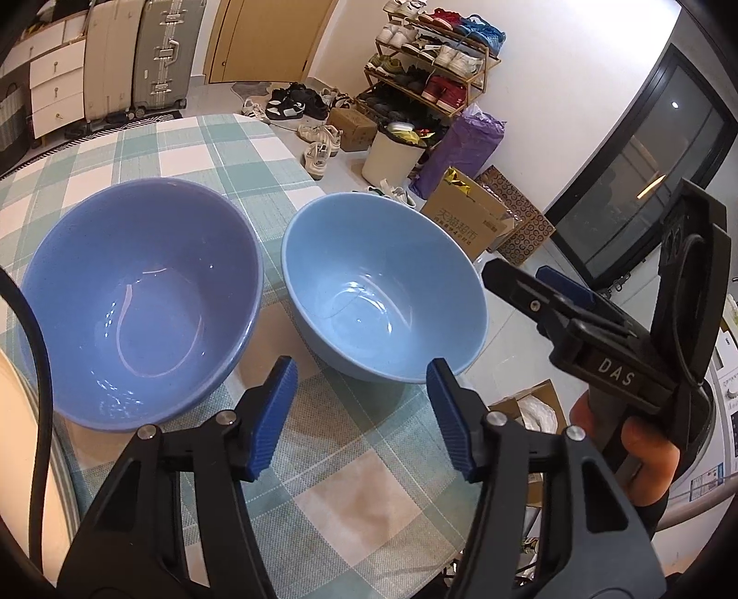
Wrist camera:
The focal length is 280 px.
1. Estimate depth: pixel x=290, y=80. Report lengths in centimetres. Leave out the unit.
239.6
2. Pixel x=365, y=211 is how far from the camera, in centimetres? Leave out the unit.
30.6
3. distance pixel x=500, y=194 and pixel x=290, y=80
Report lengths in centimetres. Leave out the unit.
246.3
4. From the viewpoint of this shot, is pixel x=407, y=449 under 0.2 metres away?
no
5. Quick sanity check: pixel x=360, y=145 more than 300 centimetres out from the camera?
no
